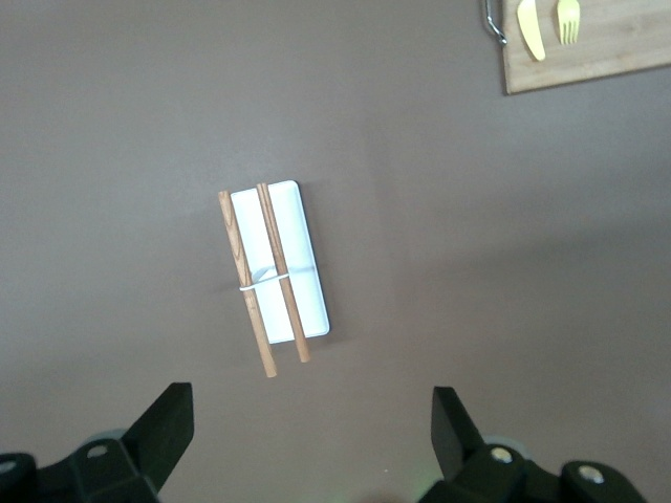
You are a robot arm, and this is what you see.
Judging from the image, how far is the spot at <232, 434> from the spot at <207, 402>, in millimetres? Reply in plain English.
Measured point to point, the spot at <232, 434> and the spot at <207, 402> are 69 mm apart.
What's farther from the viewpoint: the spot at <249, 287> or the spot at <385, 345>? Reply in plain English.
Of the spot at <249, 287> and the spot at <385, 345>, the more distant from the viewpoint is the spot at <385, 345>.
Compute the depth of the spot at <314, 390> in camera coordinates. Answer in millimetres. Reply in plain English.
Relative to the camera, the spot at <314, 390> sits at a depth of 658 mm.
